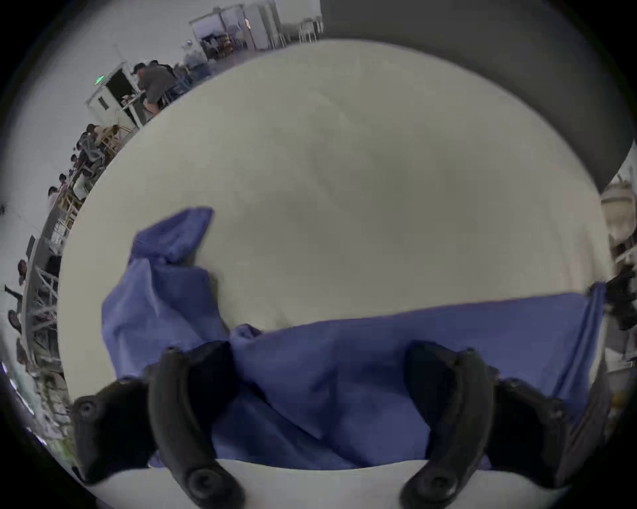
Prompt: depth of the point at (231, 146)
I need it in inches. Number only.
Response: 8

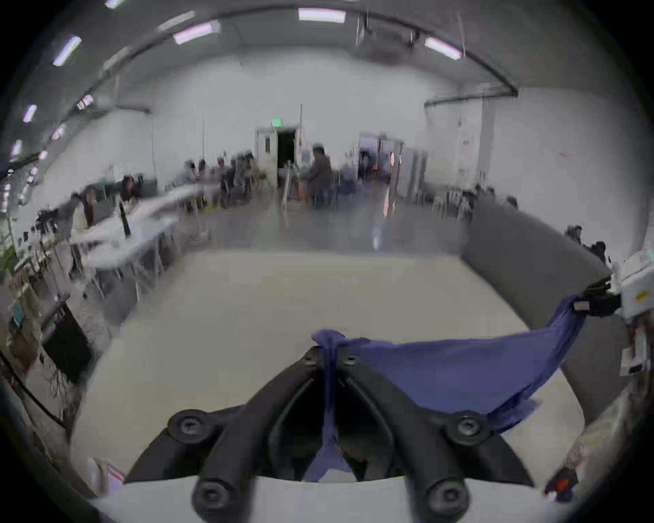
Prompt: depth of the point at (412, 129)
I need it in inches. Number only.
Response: 222

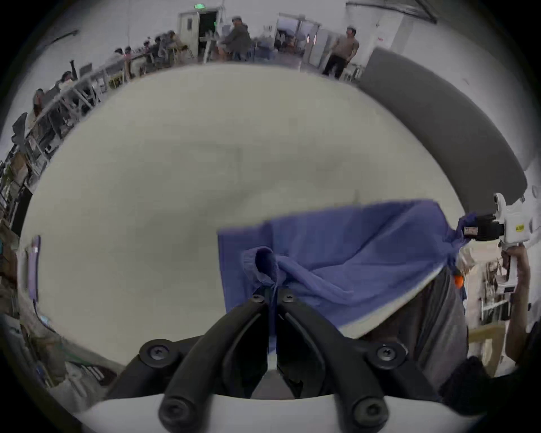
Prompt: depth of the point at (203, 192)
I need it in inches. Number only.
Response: 9

